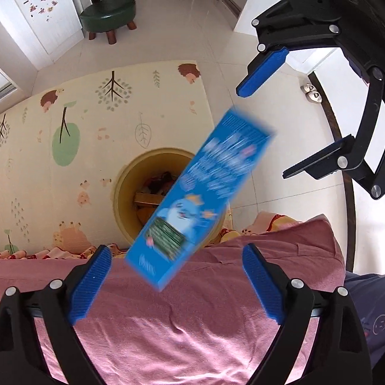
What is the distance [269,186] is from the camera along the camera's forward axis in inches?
32.03

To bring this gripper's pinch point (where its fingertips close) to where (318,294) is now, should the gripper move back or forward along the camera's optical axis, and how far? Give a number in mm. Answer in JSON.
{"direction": "back", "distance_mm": 66}

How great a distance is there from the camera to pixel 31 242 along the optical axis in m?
0.569

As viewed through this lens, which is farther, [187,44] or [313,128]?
[313,128]

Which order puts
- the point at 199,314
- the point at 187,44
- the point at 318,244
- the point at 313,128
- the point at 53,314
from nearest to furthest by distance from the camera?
the point at 53,314, the point at 199,314, the point at 318,244, the point at 187,44, the point at 313,128

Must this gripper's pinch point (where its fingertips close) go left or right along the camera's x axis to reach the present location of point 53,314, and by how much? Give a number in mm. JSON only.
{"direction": "left", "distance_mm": 42}

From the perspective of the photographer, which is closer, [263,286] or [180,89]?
[263,286]

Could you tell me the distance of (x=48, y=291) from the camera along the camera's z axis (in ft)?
0.178

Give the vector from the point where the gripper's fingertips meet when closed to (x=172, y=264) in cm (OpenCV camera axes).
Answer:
(-0.7, 2.8, 3.0)

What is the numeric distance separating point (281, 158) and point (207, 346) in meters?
0.875

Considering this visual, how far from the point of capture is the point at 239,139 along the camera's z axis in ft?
0.470

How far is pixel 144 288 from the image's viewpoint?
23.1cm

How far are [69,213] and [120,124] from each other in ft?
1.429

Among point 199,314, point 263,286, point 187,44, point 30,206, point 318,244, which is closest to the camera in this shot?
point 263,286

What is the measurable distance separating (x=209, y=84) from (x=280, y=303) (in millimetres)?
958

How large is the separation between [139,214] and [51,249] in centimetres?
45.3

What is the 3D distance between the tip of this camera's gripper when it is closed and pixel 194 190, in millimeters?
50

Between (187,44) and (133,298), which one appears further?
(187,44)

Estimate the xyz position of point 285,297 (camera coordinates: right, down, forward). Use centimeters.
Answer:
(4.3, 4.6, 6.4)

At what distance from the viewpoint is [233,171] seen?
0.474ft

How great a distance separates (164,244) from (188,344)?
0.527ft

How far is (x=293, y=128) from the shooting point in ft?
2.889

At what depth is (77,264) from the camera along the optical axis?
0.339 metres

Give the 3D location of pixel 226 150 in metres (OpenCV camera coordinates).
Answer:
(0.028, -0.035, 0.147)

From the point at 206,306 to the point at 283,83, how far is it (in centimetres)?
124.6

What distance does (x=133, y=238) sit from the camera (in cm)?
43.9

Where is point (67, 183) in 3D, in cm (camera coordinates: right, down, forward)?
(-52.5, -4.4, 63.9)
